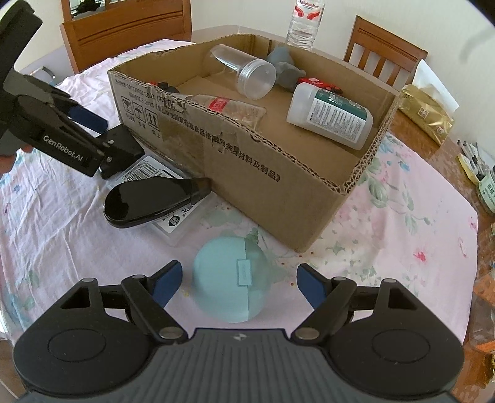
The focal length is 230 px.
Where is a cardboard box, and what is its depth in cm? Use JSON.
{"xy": [247, 173], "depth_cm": 14.2}
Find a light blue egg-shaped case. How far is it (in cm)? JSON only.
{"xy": [229, 279], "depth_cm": 12.3}
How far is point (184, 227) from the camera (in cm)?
17.6
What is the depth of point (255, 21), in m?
1.057
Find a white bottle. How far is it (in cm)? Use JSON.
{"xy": [331, 114], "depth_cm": 19.1}
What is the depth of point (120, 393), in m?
0.031
